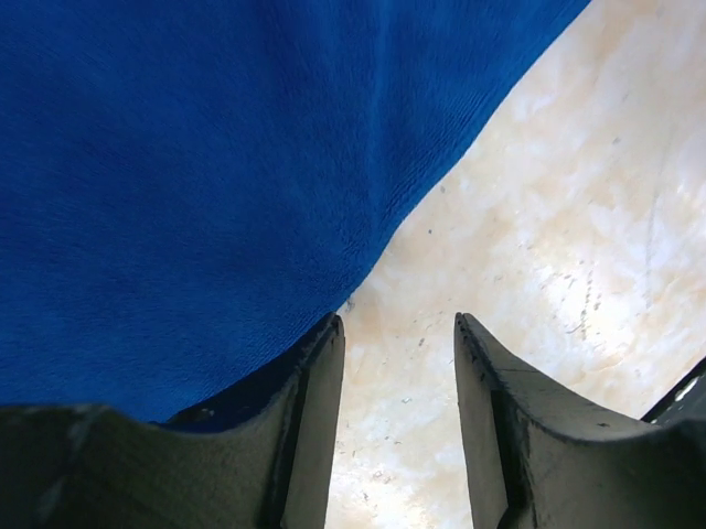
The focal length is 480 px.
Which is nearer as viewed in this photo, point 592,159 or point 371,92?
point 371,92

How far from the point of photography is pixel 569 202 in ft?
0.632

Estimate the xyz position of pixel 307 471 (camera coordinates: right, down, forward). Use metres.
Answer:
(-0.008, 0.038, 0.088)

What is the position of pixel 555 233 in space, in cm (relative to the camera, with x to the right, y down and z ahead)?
(8.7, -1.3, 19.6)

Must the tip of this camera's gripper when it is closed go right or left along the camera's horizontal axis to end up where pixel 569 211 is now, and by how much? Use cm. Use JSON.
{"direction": "right", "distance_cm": 7.8}

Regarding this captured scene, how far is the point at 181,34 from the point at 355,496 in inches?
7.68

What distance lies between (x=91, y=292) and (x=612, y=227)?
0.672ft

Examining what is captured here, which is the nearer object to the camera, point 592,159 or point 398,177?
point 398,177

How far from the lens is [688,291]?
23.2 cm

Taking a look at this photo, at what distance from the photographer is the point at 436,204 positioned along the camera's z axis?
17.7 centimetres

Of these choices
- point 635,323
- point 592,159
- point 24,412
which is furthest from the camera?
point 635,323

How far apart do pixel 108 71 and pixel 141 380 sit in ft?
0.321

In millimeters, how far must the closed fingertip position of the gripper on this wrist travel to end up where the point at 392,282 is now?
37

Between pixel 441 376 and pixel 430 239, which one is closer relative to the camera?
pixel 430 239

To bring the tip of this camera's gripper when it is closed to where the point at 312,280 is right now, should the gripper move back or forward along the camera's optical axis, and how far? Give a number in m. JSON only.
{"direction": "forward", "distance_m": 0.023}

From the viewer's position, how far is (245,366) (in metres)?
0.176

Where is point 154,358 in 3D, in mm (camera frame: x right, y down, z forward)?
(-66, 32, 166)

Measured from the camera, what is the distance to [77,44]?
0.426ft

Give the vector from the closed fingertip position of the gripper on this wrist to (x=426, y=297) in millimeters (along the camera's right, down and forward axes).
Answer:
(15, -6, 42)

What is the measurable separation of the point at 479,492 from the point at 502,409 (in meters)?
0.033

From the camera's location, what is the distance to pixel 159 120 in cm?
14.0

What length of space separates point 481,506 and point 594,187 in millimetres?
147

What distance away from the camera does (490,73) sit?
160 millimetres

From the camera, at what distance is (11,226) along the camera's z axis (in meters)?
0.142

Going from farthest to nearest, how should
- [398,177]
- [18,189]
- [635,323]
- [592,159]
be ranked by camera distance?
1. [635,323]
2. [592,159]
3. [398,177]
4. [18,189]

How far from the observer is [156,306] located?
0.525 feet

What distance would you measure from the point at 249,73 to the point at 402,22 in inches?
1.95
